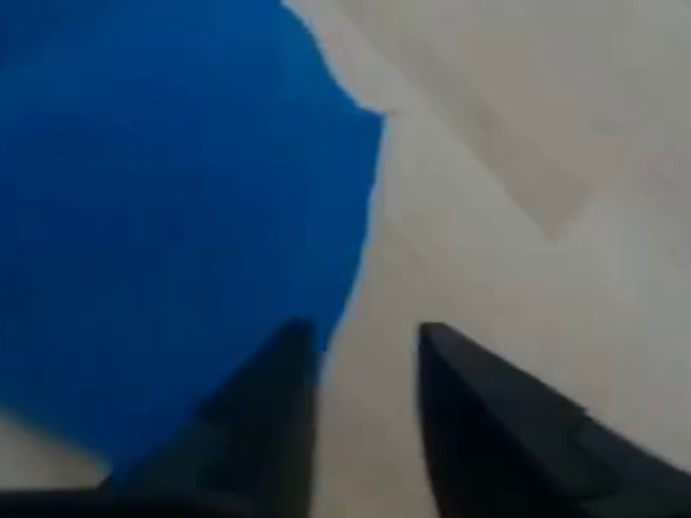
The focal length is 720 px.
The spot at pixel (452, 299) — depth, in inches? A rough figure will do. 7 in
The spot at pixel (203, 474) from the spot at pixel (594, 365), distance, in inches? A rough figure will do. 6 in
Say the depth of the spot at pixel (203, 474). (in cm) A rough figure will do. 6 cm
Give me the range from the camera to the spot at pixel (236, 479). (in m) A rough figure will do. 0.06 m
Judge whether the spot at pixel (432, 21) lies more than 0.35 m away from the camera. no
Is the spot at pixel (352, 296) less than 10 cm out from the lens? no
